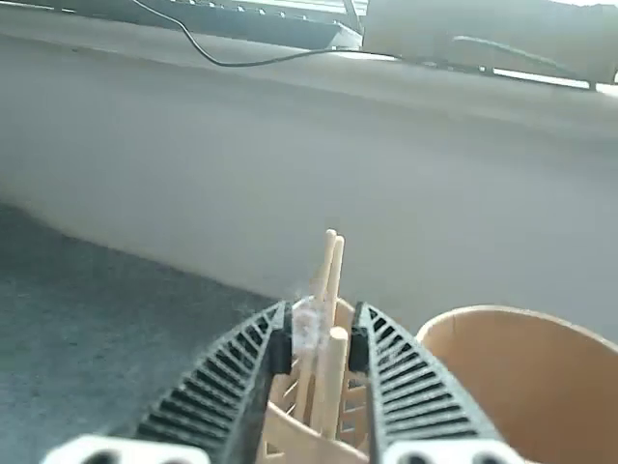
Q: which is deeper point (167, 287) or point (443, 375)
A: Point (167, 287)
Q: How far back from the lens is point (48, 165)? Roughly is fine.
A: 56 cm
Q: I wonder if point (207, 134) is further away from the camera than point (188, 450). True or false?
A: True
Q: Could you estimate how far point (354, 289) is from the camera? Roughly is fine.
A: 46 cm
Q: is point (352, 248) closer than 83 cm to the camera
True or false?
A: True
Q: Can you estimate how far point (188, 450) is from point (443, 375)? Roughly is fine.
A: 5 cm
